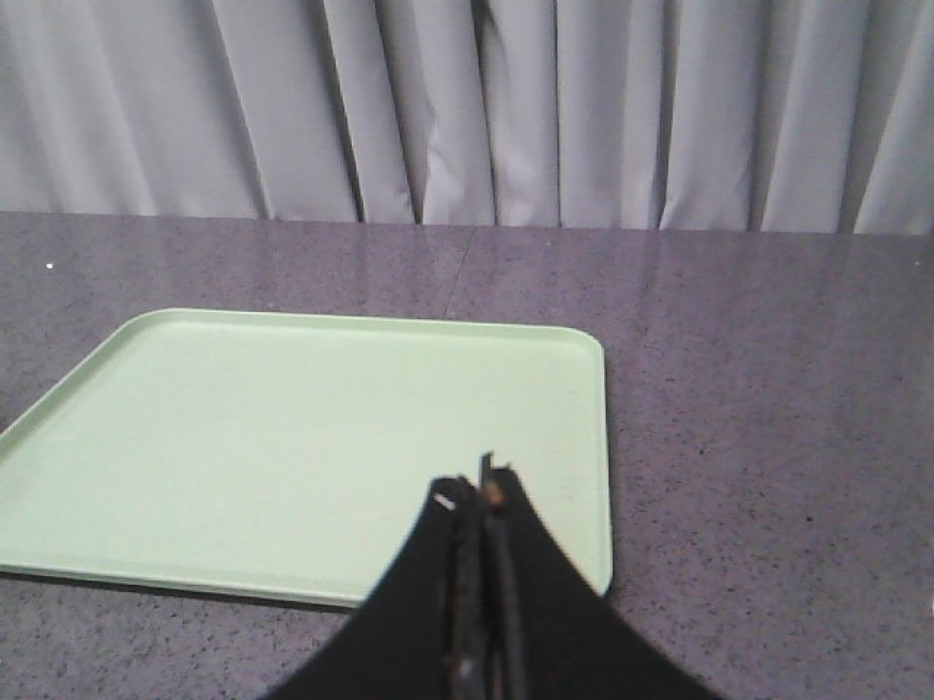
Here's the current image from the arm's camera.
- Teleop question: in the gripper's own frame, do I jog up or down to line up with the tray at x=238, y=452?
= down
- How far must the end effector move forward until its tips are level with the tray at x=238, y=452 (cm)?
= 29.3
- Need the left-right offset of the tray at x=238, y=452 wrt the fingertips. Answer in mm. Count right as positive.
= -144
